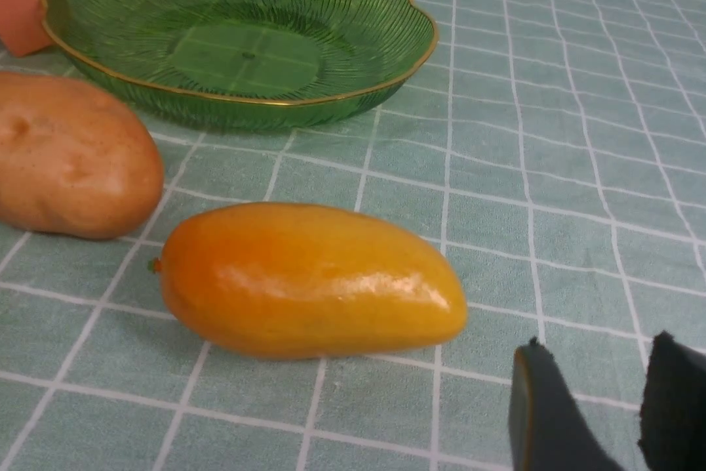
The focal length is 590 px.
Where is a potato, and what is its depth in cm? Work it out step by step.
Position in the image: (48, 155)
Edges: (39, 231), (61, 77)
Size in pixels = √((61 - 39)² + (231 - 77)²) = 156 px
Actual size ≈ 6.6 cm
Distance = focal length · actual size / size in pixels = 590 · 6.6 / 156 = 25.0 cm
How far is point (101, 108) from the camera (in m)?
0.252
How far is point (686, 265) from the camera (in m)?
0.321
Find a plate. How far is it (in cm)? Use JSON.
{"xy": [223, 63], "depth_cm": 40.4}
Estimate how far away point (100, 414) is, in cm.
21.5
